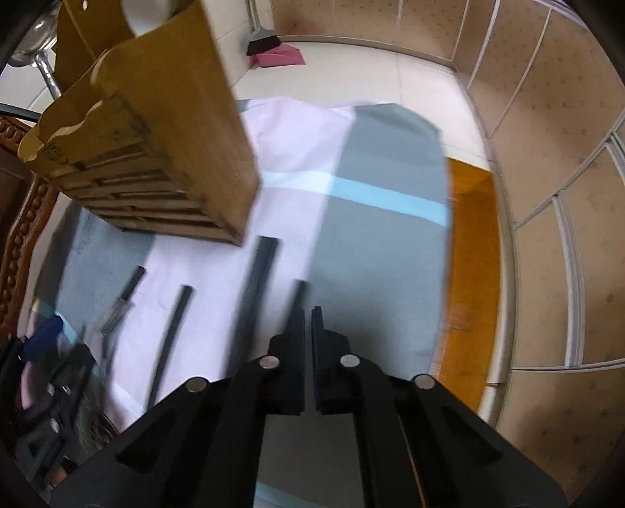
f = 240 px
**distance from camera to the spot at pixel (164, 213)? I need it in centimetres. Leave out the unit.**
12.3

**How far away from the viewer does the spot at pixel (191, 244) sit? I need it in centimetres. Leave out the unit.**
16.3

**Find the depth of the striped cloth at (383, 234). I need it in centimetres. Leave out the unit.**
14.3

